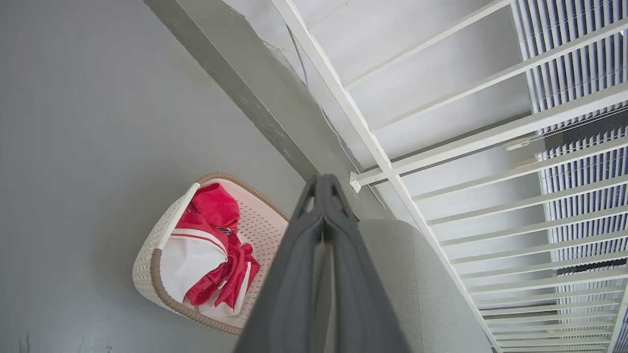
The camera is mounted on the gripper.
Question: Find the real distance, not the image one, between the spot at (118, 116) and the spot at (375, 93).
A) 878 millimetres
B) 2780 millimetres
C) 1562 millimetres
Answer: A

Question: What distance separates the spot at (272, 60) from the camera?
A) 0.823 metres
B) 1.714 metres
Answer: A

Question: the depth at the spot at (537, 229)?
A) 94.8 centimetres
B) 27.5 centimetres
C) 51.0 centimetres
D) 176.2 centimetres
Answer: A

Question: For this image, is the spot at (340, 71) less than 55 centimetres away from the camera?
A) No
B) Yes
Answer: A

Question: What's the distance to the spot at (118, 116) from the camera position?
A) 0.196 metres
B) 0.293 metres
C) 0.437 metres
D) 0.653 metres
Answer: C

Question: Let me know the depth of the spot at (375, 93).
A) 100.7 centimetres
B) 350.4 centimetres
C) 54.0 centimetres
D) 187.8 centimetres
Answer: A

